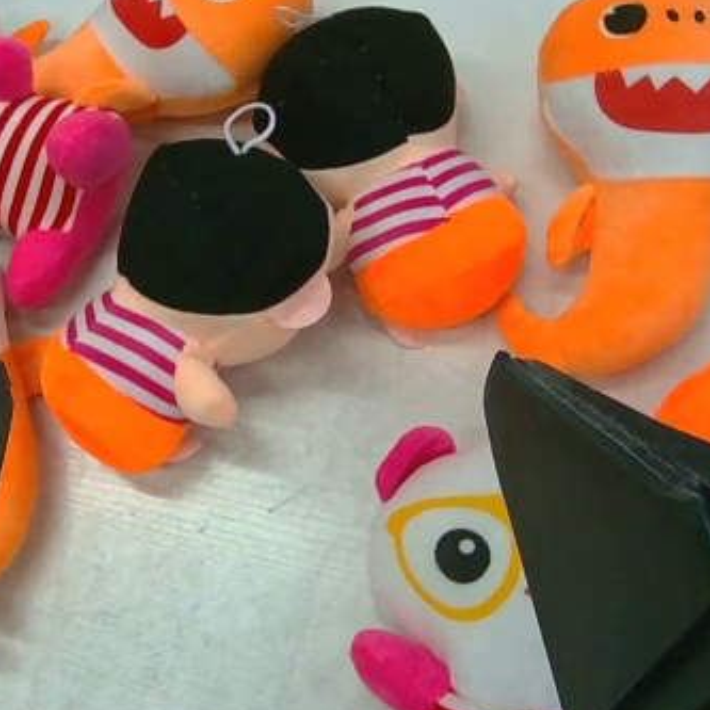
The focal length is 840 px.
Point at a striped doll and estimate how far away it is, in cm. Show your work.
Position in the image: (359, 90)
Edges: (321, 22), (471, 318)
Apparent size = √((471 - 321)² + (318 - 22)²) = 332 px
True size ≈ 17.1 cm
Depth = focal length × true size / apparent size = 840 × 17.1 / 332 = 43.3 cm
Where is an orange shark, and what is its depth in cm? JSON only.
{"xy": [662, 73], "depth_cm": 39.2}
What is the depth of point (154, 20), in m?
0.45
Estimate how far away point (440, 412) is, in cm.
43.0
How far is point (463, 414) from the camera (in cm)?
42.7
